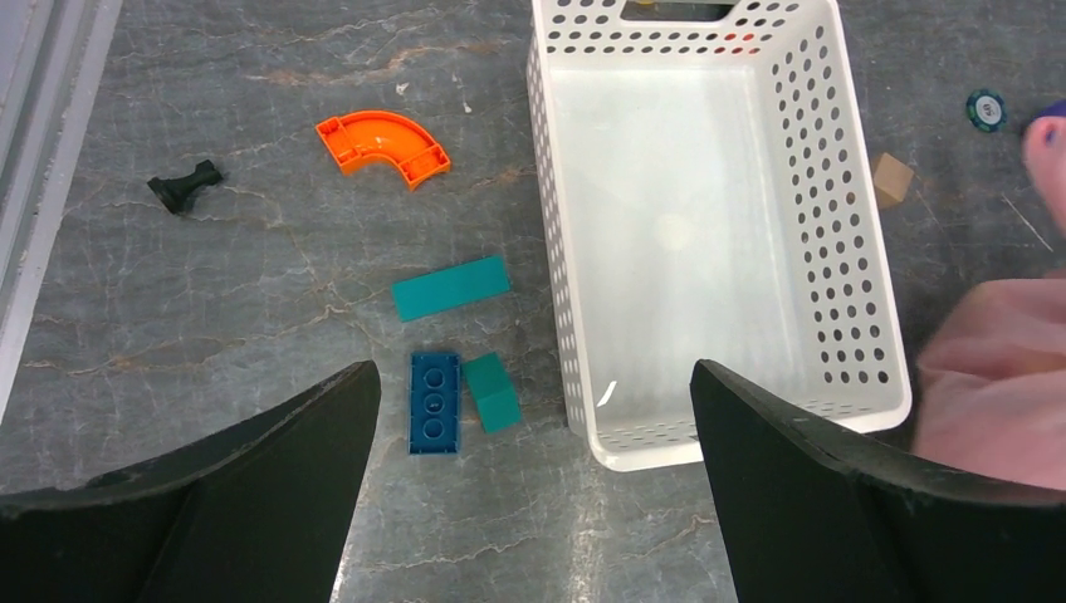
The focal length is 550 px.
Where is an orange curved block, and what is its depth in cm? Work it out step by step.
Location: (367, 137)
Edge pixels: (319, 132), (450, 162)
Apparent span = sqrt((450 - 319)^2 + (162 - 132)^2) = 134 px
Real span ≈ 8.7 cm
Depth = focal length * real span / apparent span = 550 * 8.7 / 134 = 35.7 cm
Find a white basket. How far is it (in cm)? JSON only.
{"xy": [712, 226], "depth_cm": 41.2}
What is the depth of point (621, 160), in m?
0.404
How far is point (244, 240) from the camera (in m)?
0.348
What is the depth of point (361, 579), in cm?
33.6
